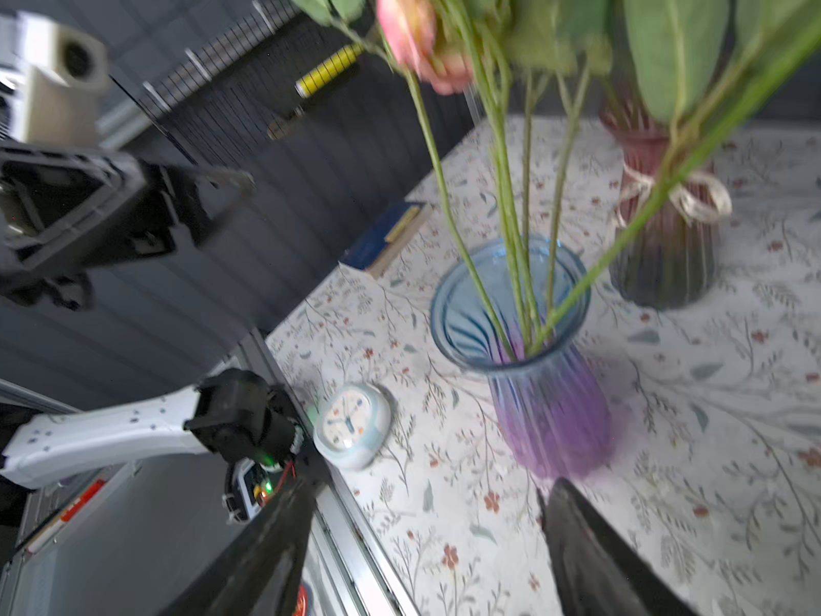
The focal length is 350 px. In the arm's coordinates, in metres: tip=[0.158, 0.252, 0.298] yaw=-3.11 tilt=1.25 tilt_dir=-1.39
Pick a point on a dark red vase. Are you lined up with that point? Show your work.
Dark red vase: at (663, 239)
Spot straight below the gripper: (567, 594)
Error right in the image ≈ 0.165 m
Error up in the image ≈ 0.228 m
Image right, in the arm's axes = (cos(yaw), sin(yaw)) = (cos(-3.11), sin(-3.11)) = (-1.000, -0.032)
Image up, in the arm's axes = (-sin(yaw), cos(yaw)) = (0.032, -1.000)
Move = error right × image right + error up × image up = 0.165 × (-1.000, -0.032) + 0.228 × (0.032, -1.000) = (-0.158, -0.233) m
Target = tip + move = (0.158, 0.252) + (-0.158, -0.233) = (0.000, 0.019) m
Length of the move = √((-0.158)² + (-0.233)²) = 0.282 m
Lined up (within 0.02 m)? 0.282 ≥ 0.02, so no
